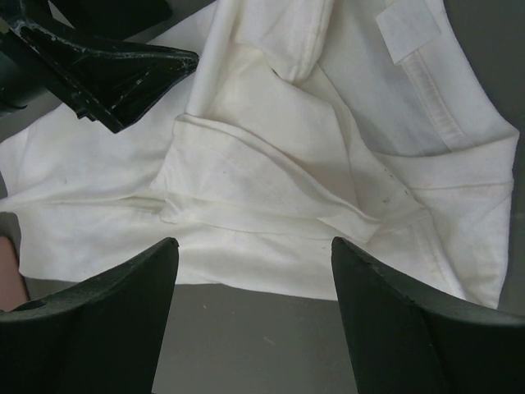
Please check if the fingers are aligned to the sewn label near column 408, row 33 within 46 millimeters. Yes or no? no
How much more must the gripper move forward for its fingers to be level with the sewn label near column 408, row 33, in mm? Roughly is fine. 110
